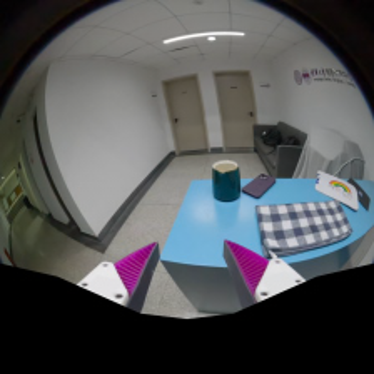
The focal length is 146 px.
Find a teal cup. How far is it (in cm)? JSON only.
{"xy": [224, 179], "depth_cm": 46.2}
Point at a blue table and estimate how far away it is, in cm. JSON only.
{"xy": [209, 226], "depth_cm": 42.2}
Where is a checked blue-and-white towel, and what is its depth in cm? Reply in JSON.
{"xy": [303, 226], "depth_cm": 30.7}
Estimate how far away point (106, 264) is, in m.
0.091
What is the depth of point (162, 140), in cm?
359.7
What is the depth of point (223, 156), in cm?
337.9
